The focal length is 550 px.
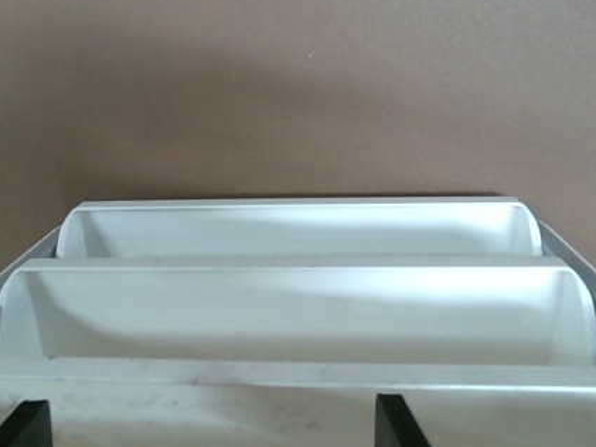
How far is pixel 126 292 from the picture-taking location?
25.7cm

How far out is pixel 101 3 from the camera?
0.282 m

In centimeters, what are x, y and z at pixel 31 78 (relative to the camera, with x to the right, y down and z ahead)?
(-15.2, -8.3, 29.8)

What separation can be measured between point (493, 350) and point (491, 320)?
0.015 meters

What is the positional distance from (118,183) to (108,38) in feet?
0.275

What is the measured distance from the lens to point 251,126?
0.307 metres

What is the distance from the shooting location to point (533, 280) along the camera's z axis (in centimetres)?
24.2

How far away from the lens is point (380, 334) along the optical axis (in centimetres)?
25.6

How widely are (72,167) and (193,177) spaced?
7.4 cm

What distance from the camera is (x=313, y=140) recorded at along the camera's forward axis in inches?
12.20

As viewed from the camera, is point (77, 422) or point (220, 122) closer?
point (77, 422)

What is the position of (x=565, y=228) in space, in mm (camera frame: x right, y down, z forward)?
(152, 2, 326)

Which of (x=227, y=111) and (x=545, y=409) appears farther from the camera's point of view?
(x=227, y=111)

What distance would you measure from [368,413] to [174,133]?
0.630ft

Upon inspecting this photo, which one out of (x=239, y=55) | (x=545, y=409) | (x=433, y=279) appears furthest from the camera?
(x=239, y=55)

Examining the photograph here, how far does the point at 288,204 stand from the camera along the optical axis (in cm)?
30.9

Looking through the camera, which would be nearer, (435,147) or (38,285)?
(38,285)

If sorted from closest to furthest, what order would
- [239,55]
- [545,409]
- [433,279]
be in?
[545,409] < [433,279] < [239,55]

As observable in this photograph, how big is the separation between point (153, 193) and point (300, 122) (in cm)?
9.8

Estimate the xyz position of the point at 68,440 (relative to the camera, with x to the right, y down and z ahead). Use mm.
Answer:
(-84, 80, 197)

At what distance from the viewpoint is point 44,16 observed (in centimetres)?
28.5

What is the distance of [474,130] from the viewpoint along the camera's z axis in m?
0.306

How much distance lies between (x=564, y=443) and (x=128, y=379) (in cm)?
14.7
